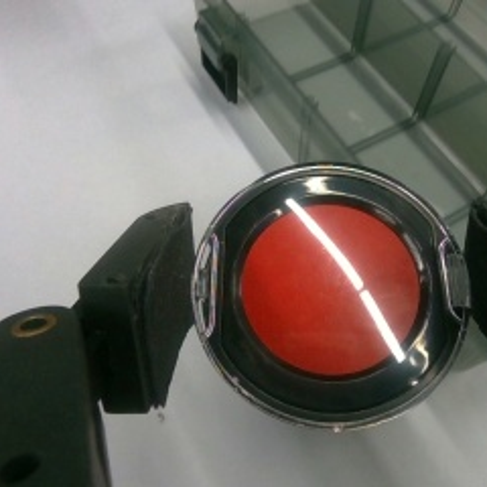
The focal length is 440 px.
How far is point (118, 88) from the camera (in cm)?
20.1
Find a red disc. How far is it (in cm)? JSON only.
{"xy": [329, 272], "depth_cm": 8.8}
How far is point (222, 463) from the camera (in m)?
0.133
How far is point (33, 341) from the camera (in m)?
0.063
